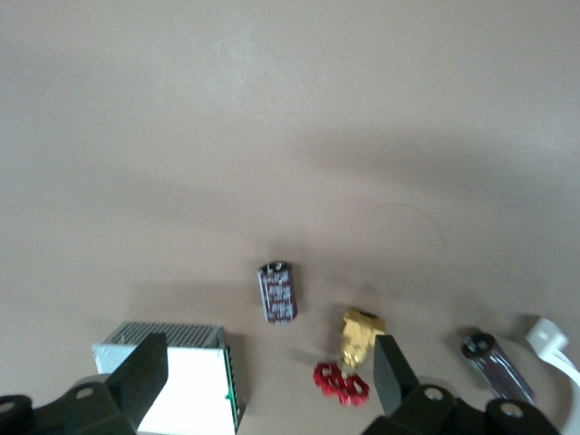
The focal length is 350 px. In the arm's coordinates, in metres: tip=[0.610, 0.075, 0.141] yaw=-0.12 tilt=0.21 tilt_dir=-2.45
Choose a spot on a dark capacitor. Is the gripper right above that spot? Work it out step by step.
Dark capacitor: pixel (480, 348)
Where the gripper would land: (306, 251)
Error right in the picture: about 0.147 m
Error up in the picture: about -0.077 m
Picture right, in the arm's axes = (cos(yaw), sin(yaw)) = (cos(-0.12), sin(-0.12)) = (0.993, -0.120)
Picture up, in the arm's axes = (-sin(yaw), cos(yaw)) = (0.120, 0.993)
Move = error right * picture right + error up * picture up = 0.147 * (0.993, -0.120) + (-0.077) * (0.120, 0.993) = (0.137, -0.094) m
New position = tip + move = (0.610, 0.075) + (0.137, -0.094) = (0.747, -0.019) m
Length of the move = sqrt(0.137^2 + (-0.094)^2) = 0.166 m
Lined up (within 0.02 m)? 0.166 >= 0.02, so no
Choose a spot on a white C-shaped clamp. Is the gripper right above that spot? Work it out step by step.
White C-shaped clamp: pixel (546, 339)
Where the gripper would land: (306, 251)
Error right in the picture: about 0.194 m
Error up in the picture: about -0.062 m
Picture right, in the arm's axes = (cos(yaw), sin(yaw)) = (cos(-0.12), sin(-0.12)) = (0.993, -0.120)
Picture up, in the arm's axes = (-sin(yaw), cos(yaw)) = (0.120, 0.993)
Move = error right * picture right + error up * picture up = 0.194 * (0.993, -0.120) + (-0.062) * (0.120, 0.993) = (0.185, -0.085) m
New position = tip + move = (0.610, 0.075) + (0.185, -0.085) = (0.795, -0.010) m
Length of the move = sqrt(0.185^2 + (-0.085)^2) = 0.204 m
Lined up (within 0.02 m)? 0.204 >= 0.02, so no
